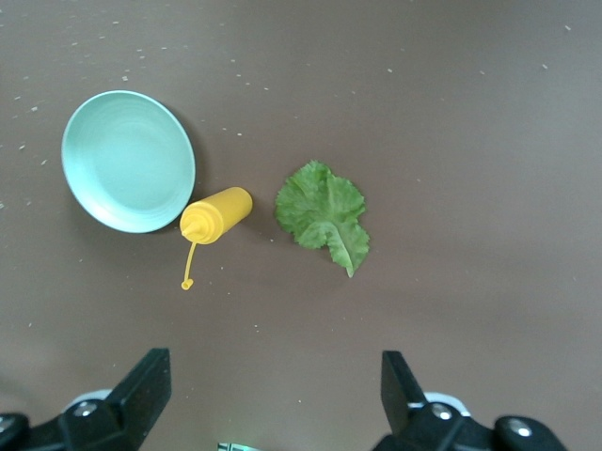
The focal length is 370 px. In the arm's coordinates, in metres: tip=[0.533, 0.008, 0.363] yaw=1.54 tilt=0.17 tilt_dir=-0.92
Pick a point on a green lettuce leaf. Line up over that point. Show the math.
Green lettuce leaf: at (321, 206)
Where the gripper would land: (325, 213)
Gap right in the image ≈ -0.006 m
Gap up in the image ≈ 0.011 m
Image right, in the arm's axes = (cos(yaw), sin(yaw)) = (cos(1.54), sin(1.54)) = (0.031, 1.000)
Image up, in the arm's axes = (-sin(yaw), cos(yaw)) = (-1.000, 0.031)
Move = gap right × image right + gap up × image up = -0.006 × (0.031, 1.000) + 0.011 × (-1.000, 0.031) = (-0.011, -0.006) m
New position = tip + move = (0.533, 0.008) + (-0.011, -0.006) = (0.522, 0.002) m
Length of the move = √((-0.011)² + (-0.006)²) = 0.013 m
Lined up already (within 0.02 m)? 0.013 < 0.02, so yes
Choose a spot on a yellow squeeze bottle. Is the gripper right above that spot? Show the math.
Yellow squeeze bottle: at (208, 218)
Where the gripper would land: (325, 213)
Gap right in the image ≈ -0.116 m
Gap up in the image ≈ 0.020 m
Image right, in the arm's axes = (cos(yaw), sin(yaw)) = (cos(1.54), sin(1.54)) = (0.031, 1.000)
Image up, in the arm's axes = (-sin(yaw), cos(yaw)) = (-1.000, 0.031)
Move = gap right × image right + gap up × image up = -0.116 × (0.031, 1.000) + 0.020 × (-1.000, 0.031) = (-0.024, -0.115) m
New position = tip + move = (0.533, 0.008) + (-0.024, -0.115) = (0.509, -0.107) m
Length of the move = √((-0.024)² + (-0.115)²) = 0.117 m
Lined up (within 0.02 m)? 0.117 ≥ 0.02, so no
